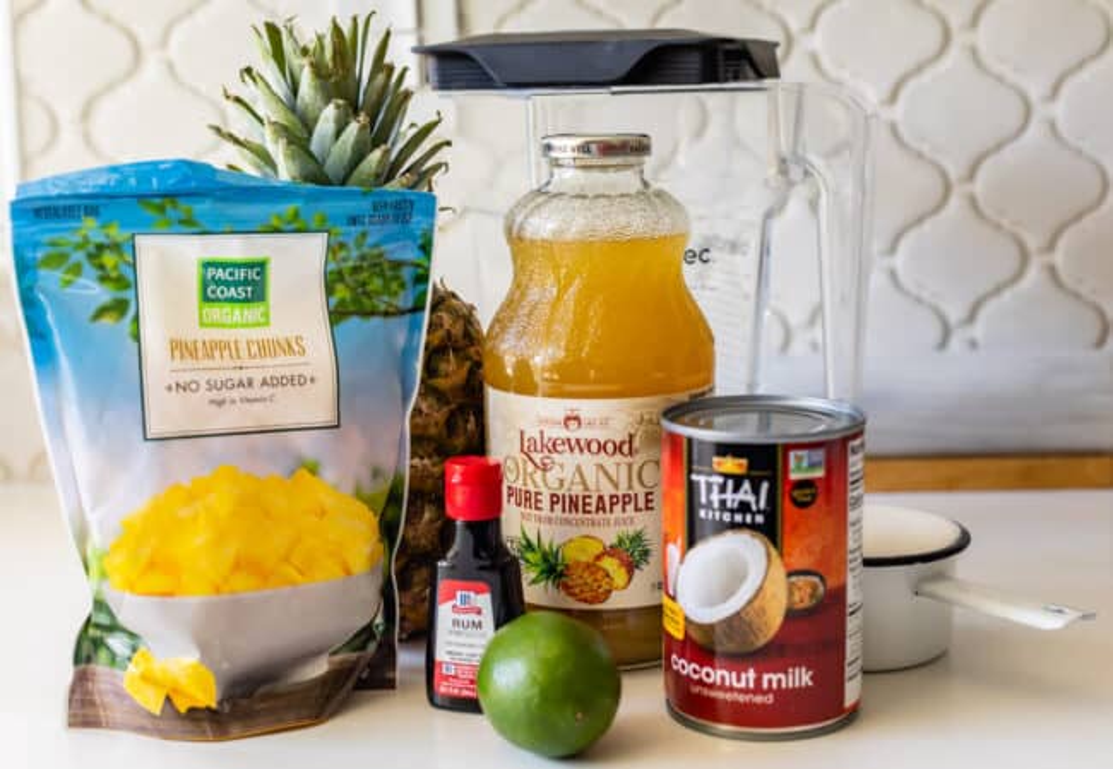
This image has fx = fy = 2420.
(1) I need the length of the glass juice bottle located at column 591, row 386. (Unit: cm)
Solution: Approx. 21.6 centimeters
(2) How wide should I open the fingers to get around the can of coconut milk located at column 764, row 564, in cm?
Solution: Approx. 7.6 centimeters
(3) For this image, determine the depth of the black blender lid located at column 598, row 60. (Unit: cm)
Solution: Approx. 102.5 centimeters
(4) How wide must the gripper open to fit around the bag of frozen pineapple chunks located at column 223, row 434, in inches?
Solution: Approx. 5.6 inches
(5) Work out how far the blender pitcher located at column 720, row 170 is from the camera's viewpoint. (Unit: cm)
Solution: Approx. 124.5 centimeters
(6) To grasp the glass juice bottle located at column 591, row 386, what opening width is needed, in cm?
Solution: Approx. 9.2 centimeters
